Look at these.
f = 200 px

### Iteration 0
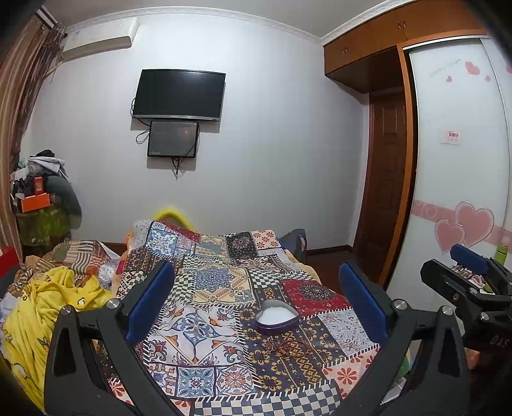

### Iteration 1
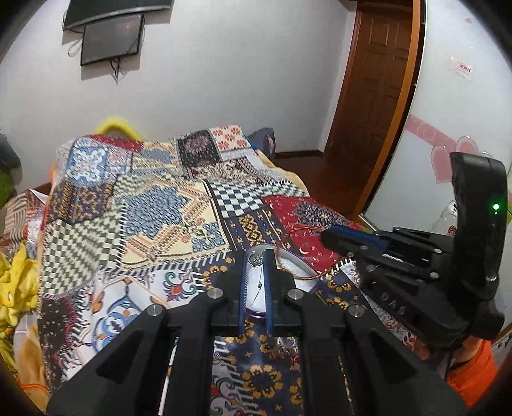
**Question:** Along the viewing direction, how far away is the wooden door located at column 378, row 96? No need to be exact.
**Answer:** About 1.4 m

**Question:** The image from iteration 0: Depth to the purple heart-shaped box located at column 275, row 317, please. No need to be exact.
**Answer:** About 0.4 m

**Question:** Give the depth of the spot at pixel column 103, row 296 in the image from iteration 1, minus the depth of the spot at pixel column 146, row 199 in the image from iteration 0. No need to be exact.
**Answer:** -1.3 m

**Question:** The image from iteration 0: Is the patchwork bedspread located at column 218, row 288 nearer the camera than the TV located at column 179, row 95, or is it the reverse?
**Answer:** The patchwork bedspread

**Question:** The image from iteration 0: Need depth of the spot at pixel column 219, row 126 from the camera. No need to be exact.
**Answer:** About 1.5 m

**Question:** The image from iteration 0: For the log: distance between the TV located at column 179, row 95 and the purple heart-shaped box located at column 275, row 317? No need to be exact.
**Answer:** About 1.6 m

